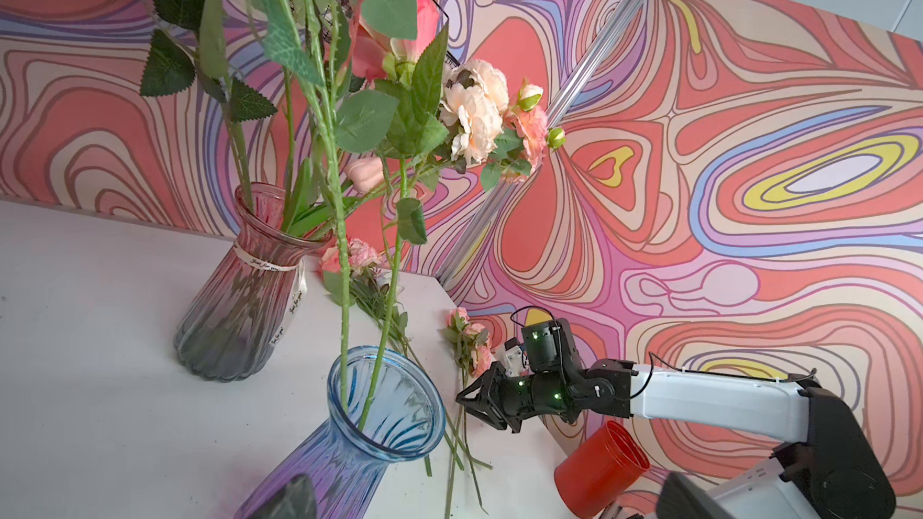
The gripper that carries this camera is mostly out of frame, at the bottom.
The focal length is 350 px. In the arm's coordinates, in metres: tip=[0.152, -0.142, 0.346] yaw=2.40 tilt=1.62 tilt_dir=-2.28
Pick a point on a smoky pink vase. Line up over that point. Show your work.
Smoky pink vase: at (241, 312)
Spot straight below the gripper: below the image
Offset right in the image ≈ -0.161 m
Offset up in the image ≈ 0.291 m
Image right, in the arm's axes = (cos(yaw), sin(yaw)) = (cos(2.40), sin(2.40)) = (-0.737, 0.675)
Image up, in the arm's axes = (-sin(yaw), cos(yaw)) = (-0.675, -0.737)
Move = offset right × image right + offset up × image up = -0.161 × (-0.737, 0.675) + 0.291 × (-0.675, -0.737) = (-0.078, -0.323) m
New position = tip + move = (0.152, -0.142) + (-0.078, -0.323) = (0.074, -0.465) m
Distance to move = √((-0.078)² + (-0.323)²) = 0.332 m
Lined up before moving (within 0.02 m)? 0.332 ≥ 0.02, so no
